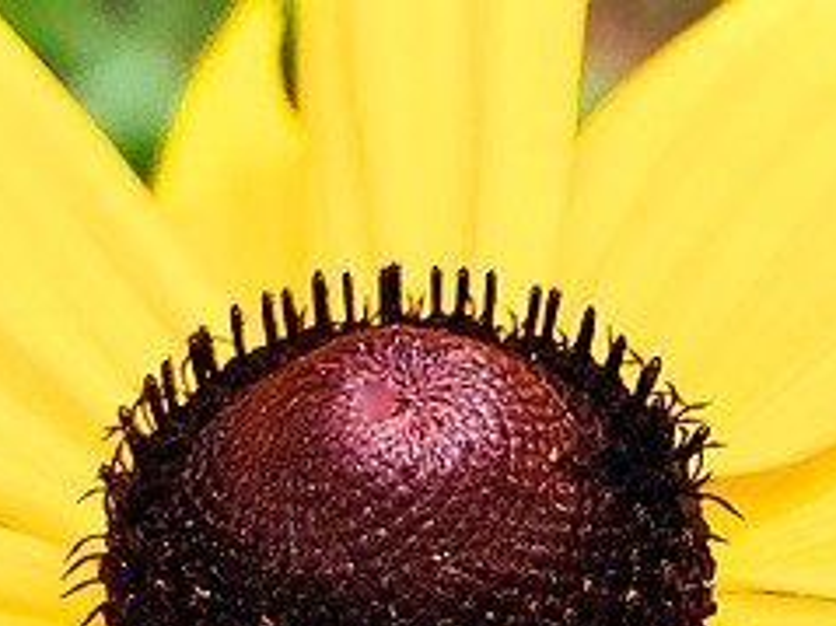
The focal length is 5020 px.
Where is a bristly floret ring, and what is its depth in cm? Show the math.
Position in the image: (400, 547)
Endpoints: (99, 582), (701, 512)
Size in pixels = √((701 − 99)² + (582 − 512)²) = 606 px
Real size ≈ 1.7 cm
Depth = focal length × real size / size in pixels = 5020 × 1.7 / 606 = 14.1 cm
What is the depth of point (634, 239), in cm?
15.9
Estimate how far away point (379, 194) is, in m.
0.159
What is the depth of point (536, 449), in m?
0.143
